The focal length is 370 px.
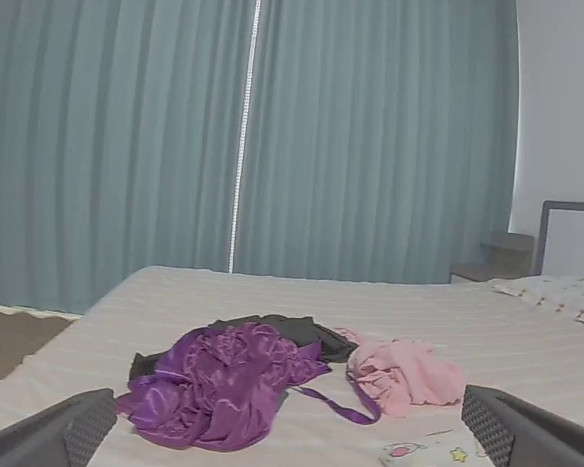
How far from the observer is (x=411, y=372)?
634 mm

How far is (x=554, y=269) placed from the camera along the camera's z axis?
5.501ft

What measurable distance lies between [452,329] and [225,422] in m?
0.804

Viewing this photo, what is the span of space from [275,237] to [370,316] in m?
0.855

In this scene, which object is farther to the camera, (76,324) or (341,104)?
(341,104)

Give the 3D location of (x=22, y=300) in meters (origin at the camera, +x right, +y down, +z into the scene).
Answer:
(-1.466, 0.383, 1.743)

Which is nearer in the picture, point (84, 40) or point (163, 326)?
point (163, 326)

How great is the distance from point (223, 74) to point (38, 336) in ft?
5.138

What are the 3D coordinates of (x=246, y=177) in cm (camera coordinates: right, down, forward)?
(-22.8, -27.5, 182.2)

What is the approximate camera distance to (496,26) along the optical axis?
1939mm

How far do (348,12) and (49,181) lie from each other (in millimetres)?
1819

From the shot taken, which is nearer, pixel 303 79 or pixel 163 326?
pixel 163 326

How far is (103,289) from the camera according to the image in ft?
5.887

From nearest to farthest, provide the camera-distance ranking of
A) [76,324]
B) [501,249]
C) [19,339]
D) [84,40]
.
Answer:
[76,324] → [19,339] → [84,40] → [501,249]

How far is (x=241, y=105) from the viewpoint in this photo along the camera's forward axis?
1.772 metres

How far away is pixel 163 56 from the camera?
1.689m

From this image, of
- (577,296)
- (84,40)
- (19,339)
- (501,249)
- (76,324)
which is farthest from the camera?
(501,249)

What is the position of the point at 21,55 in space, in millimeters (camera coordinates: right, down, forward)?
(-1435, -927, 1560)

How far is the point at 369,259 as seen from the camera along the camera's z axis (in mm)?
1985

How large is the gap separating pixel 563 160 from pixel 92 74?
98.18 inches

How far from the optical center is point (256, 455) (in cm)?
45.9

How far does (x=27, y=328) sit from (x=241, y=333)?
1.546m

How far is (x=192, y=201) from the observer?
1791 mm
